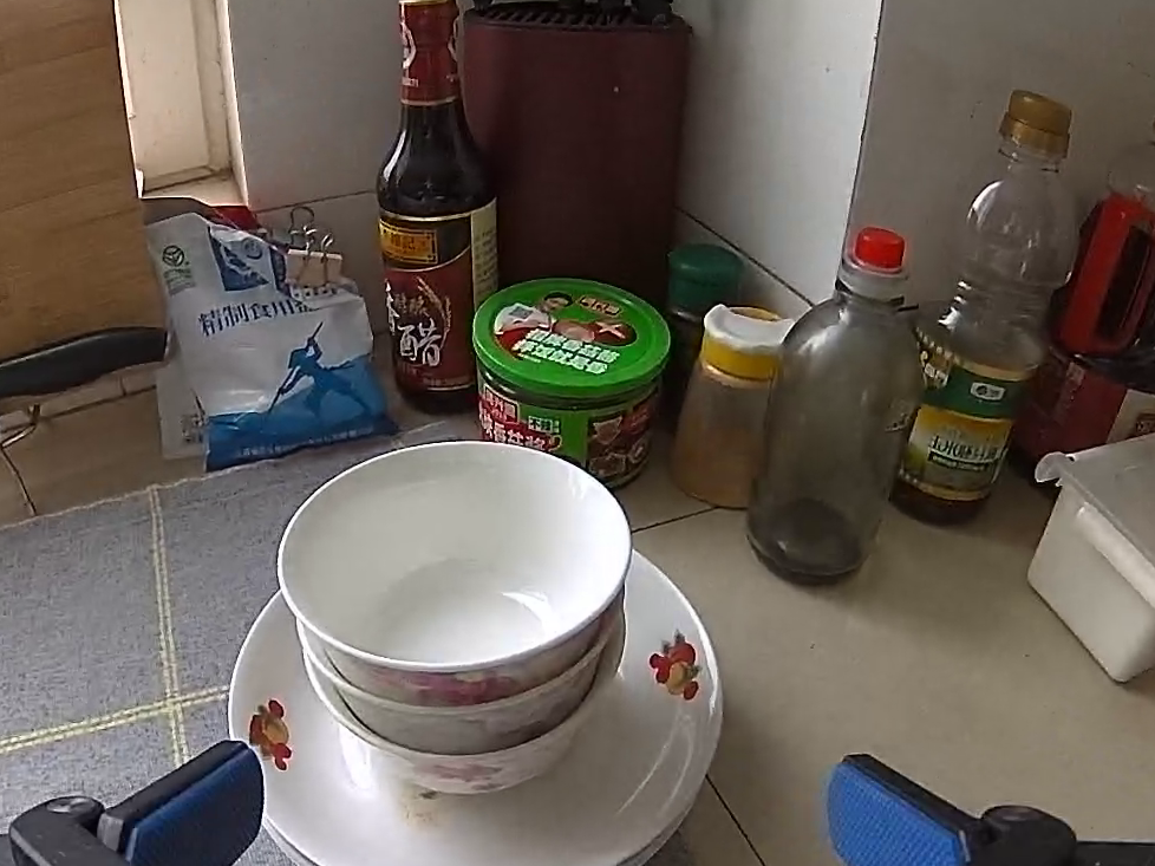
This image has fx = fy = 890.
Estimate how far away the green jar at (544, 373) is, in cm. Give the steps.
True size ≈ 9.1 cm
Opposite edges: (475, 359), (658, 396)
Size in the image = √((658 − 475)² + (396 − 359)²) = 187 px
Distance from the camera = focal length × true size ÷ size in the image = 890 × 9.1 ÷ 187 = 43.3 cm
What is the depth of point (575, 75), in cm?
42.3
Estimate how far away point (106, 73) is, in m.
0.400
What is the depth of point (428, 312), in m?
0.468
